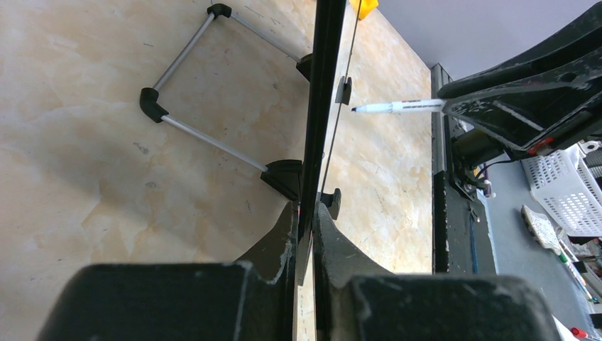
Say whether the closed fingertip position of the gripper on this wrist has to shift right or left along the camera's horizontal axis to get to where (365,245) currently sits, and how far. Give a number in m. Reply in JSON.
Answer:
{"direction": "right", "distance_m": 0.058}

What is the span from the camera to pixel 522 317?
0.104 feet

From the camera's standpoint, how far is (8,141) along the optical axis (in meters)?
0.156

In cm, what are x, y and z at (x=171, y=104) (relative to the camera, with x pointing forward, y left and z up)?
(22.7, 10.0, 4.9)

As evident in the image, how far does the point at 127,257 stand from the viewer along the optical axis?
0.168 m

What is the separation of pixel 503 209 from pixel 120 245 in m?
0.650

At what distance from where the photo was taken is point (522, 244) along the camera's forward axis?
1.890ft

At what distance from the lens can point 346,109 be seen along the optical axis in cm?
38.6

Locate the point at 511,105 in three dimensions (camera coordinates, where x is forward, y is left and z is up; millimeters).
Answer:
(242, -163, 52)

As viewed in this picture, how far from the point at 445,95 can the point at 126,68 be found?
0.244 metres

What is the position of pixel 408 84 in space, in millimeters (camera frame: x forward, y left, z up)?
(572, -192, 160)

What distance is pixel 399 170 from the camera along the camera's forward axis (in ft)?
1.333

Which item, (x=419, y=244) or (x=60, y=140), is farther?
(x=419, y=244)

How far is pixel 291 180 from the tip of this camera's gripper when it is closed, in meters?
0.106

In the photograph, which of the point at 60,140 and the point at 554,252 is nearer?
the point at 60,140

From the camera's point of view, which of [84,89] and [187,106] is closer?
[84,89]

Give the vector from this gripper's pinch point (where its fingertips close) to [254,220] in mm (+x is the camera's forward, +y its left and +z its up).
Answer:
(82, 39, -18)

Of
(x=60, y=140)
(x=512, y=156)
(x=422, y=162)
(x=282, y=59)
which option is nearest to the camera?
(x=60, y=140)

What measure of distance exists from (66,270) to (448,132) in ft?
1.848

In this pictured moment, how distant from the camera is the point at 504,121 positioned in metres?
0.253

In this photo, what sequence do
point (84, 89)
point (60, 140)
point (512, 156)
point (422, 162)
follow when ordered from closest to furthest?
point (60, 140) → point (84, 89) → point (422, 162) → point (512, 156)

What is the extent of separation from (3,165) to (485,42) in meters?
0.834

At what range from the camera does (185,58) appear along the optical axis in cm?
25.4

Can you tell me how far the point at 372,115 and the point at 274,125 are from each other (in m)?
0.183

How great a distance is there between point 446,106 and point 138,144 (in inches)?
9.07

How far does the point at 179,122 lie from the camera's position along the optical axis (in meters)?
0.221

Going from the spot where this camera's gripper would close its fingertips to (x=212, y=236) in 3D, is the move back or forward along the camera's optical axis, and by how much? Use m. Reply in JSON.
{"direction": "forward", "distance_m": 0.055}
